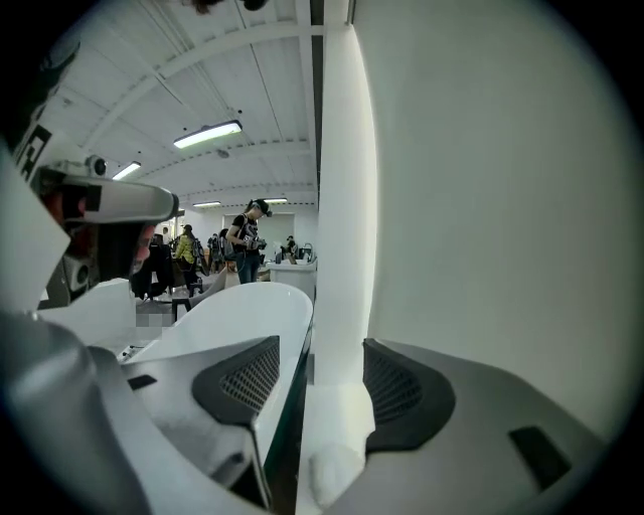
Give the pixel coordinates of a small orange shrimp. The camera can't see the small orange shrimp from here.
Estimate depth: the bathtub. 822 mm
